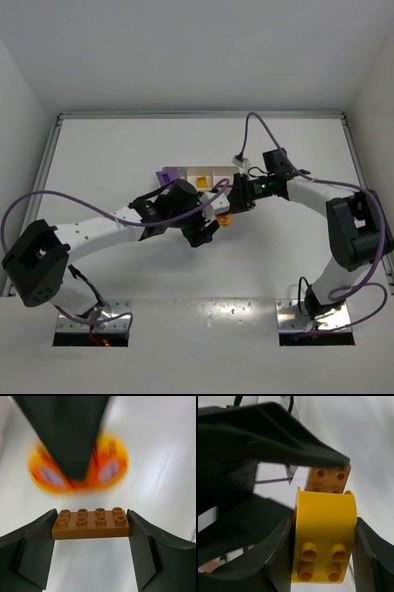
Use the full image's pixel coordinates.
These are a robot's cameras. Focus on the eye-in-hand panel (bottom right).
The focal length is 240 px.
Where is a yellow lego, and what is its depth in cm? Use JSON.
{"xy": [324, 535], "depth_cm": 12.5}
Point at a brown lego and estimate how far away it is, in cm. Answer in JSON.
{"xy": [328, 478], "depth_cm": 18.4}
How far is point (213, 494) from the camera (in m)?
0.183
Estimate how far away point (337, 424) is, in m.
0.381
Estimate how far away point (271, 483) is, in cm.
72.2
